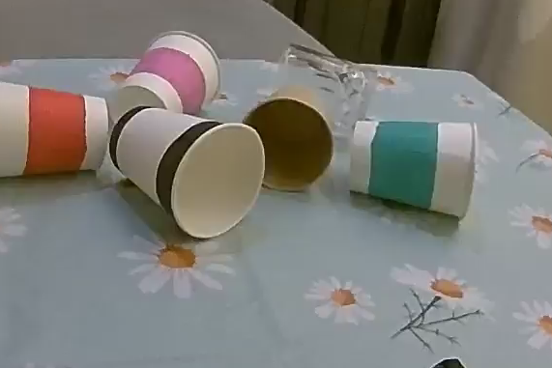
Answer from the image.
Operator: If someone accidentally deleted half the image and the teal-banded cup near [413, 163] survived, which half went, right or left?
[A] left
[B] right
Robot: A
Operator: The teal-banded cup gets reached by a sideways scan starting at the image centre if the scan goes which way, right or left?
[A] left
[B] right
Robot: B
